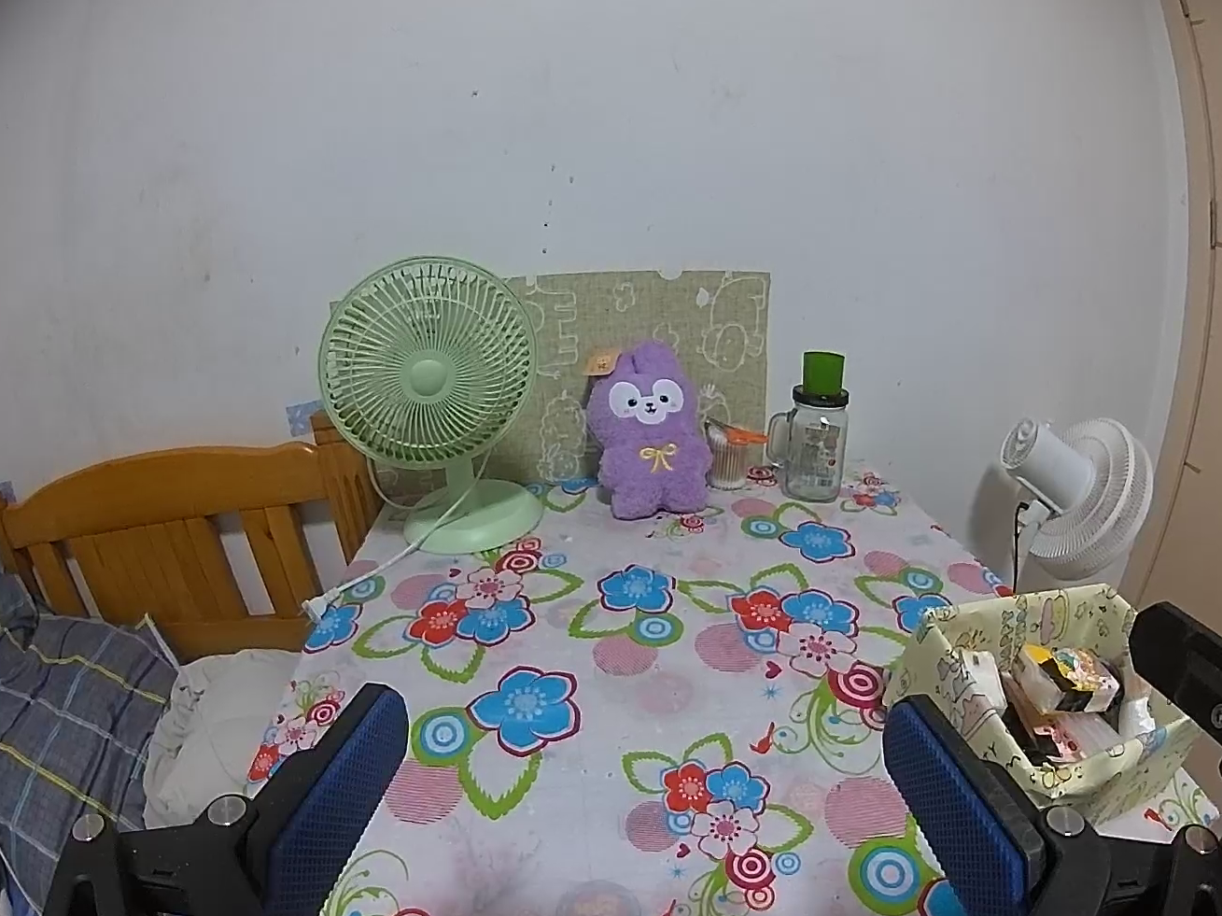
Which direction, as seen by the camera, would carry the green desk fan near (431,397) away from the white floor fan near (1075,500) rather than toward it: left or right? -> left
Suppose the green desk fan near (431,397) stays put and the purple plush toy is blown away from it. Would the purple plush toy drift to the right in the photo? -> yes
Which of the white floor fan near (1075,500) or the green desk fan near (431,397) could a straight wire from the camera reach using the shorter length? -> the green desk fan
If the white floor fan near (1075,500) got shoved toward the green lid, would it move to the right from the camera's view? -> no
